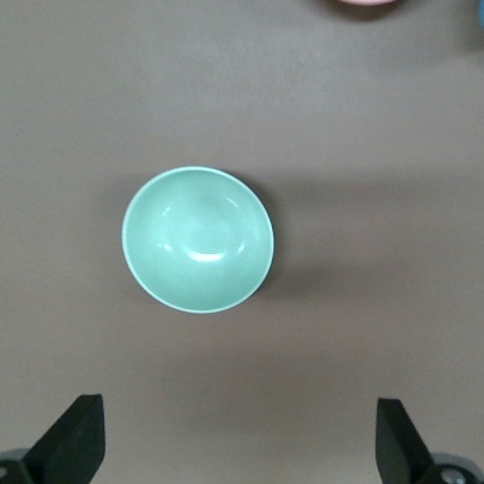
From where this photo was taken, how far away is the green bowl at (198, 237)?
18.2 inches
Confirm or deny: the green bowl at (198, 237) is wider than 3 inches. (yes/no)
Yes
